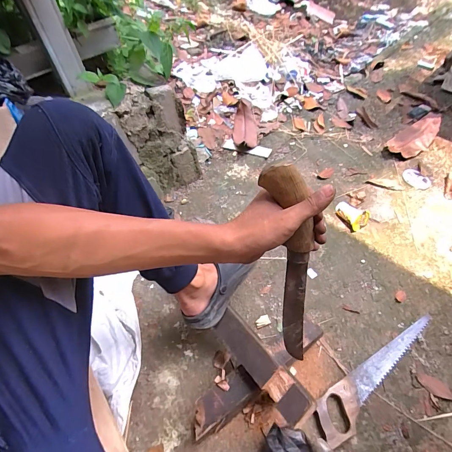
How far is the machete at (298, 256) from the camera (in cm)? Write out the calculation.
Endpoints: (272, 165), (303, 358)
True size ≈ 26.6 cm
Size in the image = sqrt((303 - 272)^2 + (358 - 165)^2) = 195 px
Focal length ≈ 300 px
Distance from the camera = focal length * true size / size in the image = 300 * 26.6 / 195 = 40.9 cm
